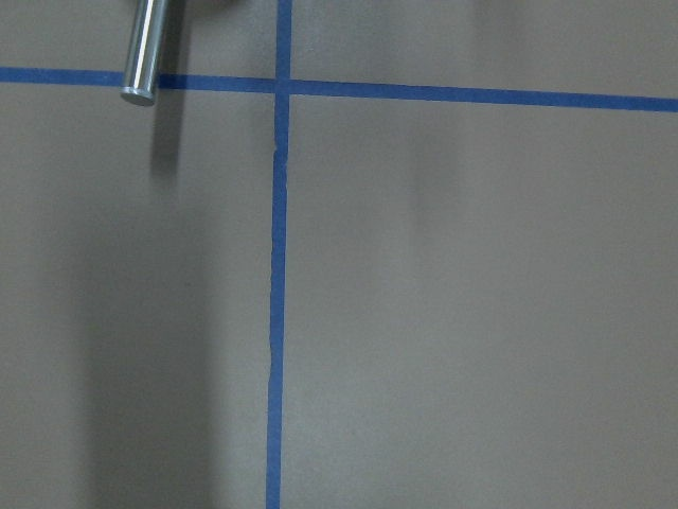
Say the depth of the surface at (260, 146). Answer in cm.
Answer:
~33.8 centimetres.
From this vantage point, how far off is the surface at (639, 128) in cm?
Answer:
~35.7 centimetres.
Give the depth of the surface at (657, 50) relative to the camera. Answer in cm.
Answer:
~35.7 centimetres.
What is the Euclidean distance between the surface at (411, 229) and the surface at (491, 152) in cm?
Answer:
~8.0 centimetres.
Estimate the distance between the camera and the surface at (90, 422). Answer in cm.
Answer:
~33.3 centimetres.
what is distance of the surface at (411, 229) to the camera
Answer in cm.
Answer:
~34.7 centimetres.
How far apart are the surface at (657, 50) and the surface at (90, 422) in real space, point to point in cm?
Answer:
~48.2 centimetres.
